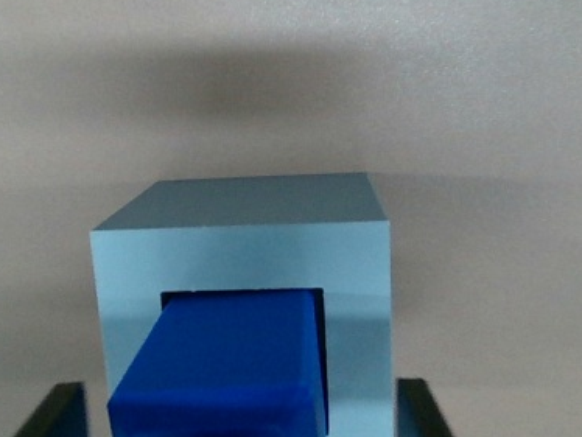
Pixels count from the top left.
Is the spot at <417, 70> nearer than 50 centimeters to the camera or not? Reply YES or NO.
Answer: YES.
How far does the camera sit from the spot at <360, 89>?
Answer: Approx. 24.8 centimeters.
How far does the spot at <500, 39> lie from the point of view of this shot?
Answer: Approx. 24.1 centimeters.
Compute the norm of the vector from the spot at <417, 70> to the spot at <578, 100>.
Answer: Approx. 6.8 centimeters.
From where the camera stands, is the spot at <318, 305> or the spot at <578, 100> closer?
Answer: The spot at <318, 305>.
